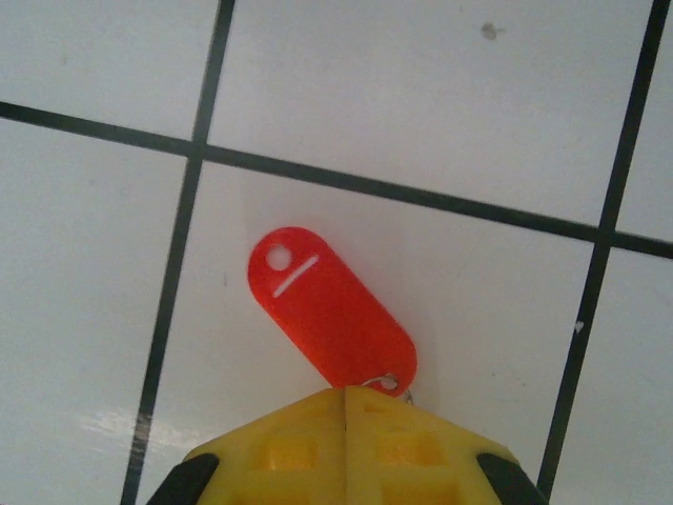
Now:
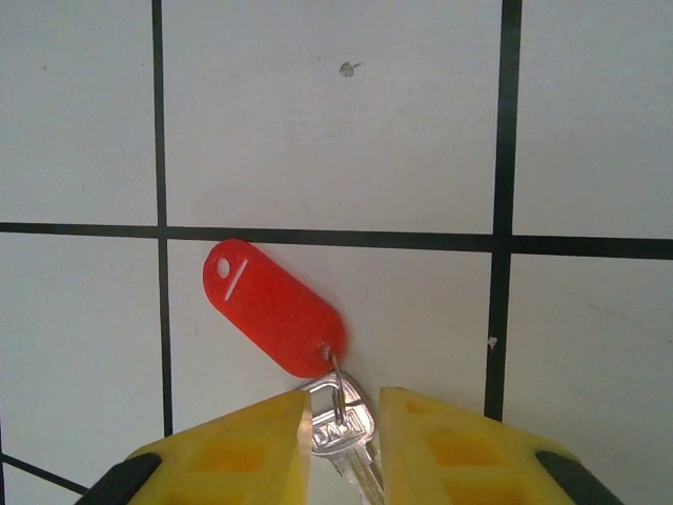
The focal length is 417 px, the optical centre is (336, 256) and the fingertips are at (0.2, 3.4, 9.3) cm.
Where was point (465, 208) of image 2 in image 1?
[576, 197]
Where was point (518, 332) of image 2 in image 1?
[604, 322]
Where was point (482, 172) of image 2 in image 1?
[600, 165]
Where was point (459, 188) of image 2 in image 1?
[575, 176]
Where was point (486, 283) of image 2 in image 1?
[583, 272]
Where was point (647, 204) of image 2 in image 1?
out of view
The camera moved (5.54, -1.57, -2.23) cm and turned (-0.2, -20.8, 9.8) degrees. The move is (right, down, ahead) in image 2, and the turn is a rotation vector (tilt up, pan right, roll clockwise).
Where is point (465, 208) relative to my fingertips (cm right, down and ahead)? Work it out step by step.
In image 1: (576, 197)
Lens distortion: small
With the camera's turn undone = (576, 197) rotated by (0.2, 20.8, -9.8) degrees = (823, 103)
Parallax in x = 823 - 465 = 358 px
Pixels from centre = 823 - 336 = 487 px
Depth = (focal length * move right - pixels from centre * move ahead) / parallax = (417 * 5.54 - 487 * (-2.23)) / 358 = (2310.18 - (-1086.01)) / 358 = 3396.19 / 358 = 9.5 cm
Right of the camera = (x - centre x) * depth / focal length = (465 - 336) * 9.5 / 417 = 2.9 cm
Down from the camera = (y - centre y) * depth / focal length = (208 - 256) * 9.5 / 417 = -1.1 cm
Offset = (right, down, depth) - fingertips = (2.9, -1.1, 9.5) - (0.2, 3.4, 9.3) = (2.7, -4.5, 0.2) cm
Between the fingers? no
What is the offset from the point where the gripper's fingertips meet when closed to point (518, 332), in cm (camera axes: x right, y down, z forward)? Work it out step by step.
In image 1: (604, 322)
Lens distortion: small
With the camera's turn undone = (604, 322) rotated by (0.2, 20.8, -9.8) degrees = (912, 265)
Parallax in x = 912 - 518 = 394 px
Pixels from centre = 912 - 336 = 576 px
Depth = (focal length * move right - pixels from centre * move ahead) / parallax = (417 * 5.54 - 576 * (-2.23)) / 394 = (2310.18 - (-1284.48)) / 394 = 3594.66 / 394 = 9.1 cm
Right of the camera = (x - centre x) * depth / focal length = (518 - 336) * 9.1 / 417 = 4.0 cm
Down from the camera = (y - centre y) * depth / focal length = (332 - 256) * 9.1 / 417 = 1.7 cm
Offset = (right, down, depth) - fingertips = (4.0, 1.7, 9.1) - (0.2, 3.4, 9.3) = (3.8, -1.7, -0.2) cm
Between the fingers? maybe
